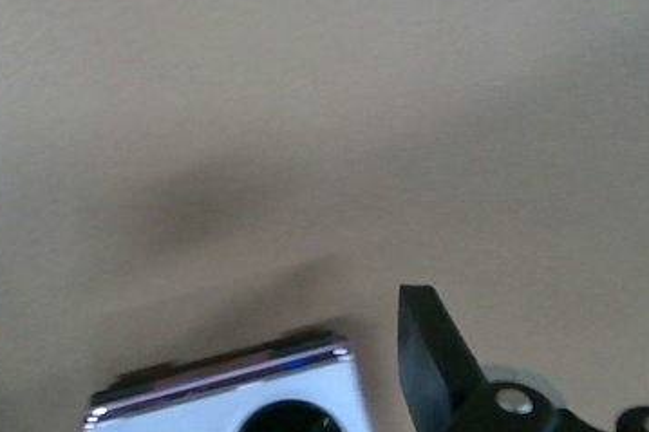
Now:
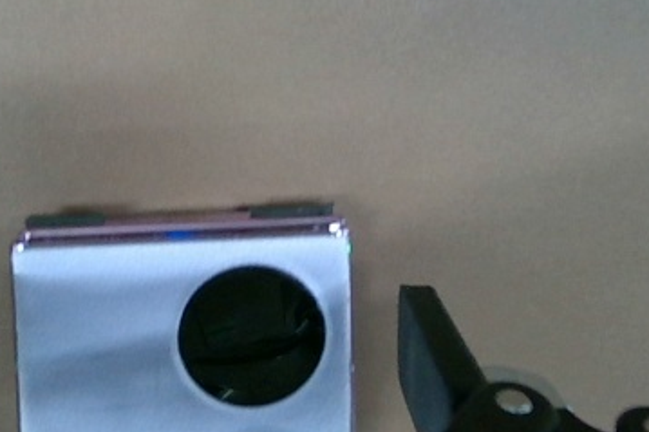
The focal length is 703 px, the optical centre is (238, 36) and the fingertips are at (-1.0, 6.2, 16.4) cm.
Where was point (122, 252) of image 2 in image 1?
[171, 412]
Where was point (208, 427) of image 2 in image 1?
out of view
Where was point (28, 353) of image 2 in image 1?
out of view
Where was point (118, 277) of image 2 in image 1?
out of view
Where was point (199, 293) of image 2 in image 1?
out of view
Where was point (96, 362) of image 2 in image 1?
out of view
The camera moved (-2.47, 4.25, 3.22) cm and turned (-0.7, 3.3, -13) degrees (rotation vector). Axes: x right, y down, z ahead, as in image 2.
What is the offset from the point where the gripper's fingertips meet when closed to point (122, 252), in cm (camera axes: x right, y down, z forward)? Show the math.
In image 1: (171, 412)
Lens distortion: small
With the camera's turn undone = (171, 412) rotated by (0.7, -3.3, 13) degrees = (48, 376)
Shift in y = 376 − 252 = 124 px
Pixels from centre = 376 − 36 = 340 px
Depth = (focal length × move down − pixels from centre × move ahead) ÷ shift = (703 × 4.25 − 340 × 3.22) ÷ 124 = (2987.75 − 1094.8) ÷ 124 = 1892.95 ÷ 124 = 15.3 cm
Right of the camera = (x − centre x) × depth ÷ focal length = (122 − 238) × 15.3 ÷ 703 = -2.5 cm
Down from the camera = (y − centre y) × depth ÷ focal length = (252 − 36) × 15.3 ÷ 703 = 4.7 cm
From the fingertips = (right, down, depth) − fingertips = (-2.5, 4.7, 15.3) − (-1.0, 6.2, 16.4) = (-1.5, -1.5, -1.1) cm
Between the fingers? maybe
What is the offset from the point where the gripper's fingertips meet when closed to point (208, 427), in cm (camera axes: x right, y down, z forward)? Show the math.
In image 1: out of view, so can't triangulate
Depth ≈ 15.2 cm
Right of the camera = (x − centre x) × depth ÷ focal length = (208 − 238) × 15.2 ÷ 703 = -0.6 cm
Down from the camera = (y − centre y) × depth ÷ focal length = (427 − 36) × 15.2 ÷ 703 = 8.5 cm
From the fingertips = (right, down, depth) − fingertips = (-0.6, 8.5, 15.2) − (-1.0, 6.2, 16.4) = (0.4, 2.3, -1.2) cm
Between the fingers? no
